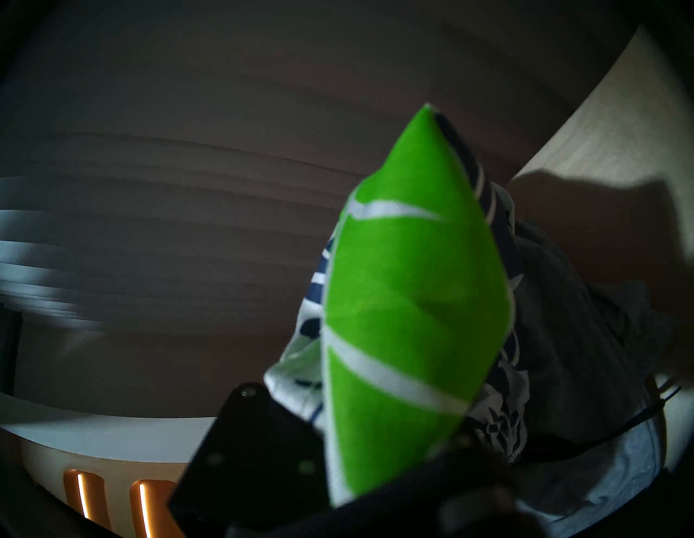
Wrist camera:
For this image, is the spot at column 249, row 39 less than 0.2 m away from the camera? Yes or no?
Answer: No
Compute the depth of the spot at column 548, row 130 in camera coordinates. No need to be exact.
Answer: 0.75 m
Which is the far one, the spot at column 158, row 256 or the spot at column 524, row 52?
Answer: The spot at column 158, row 256
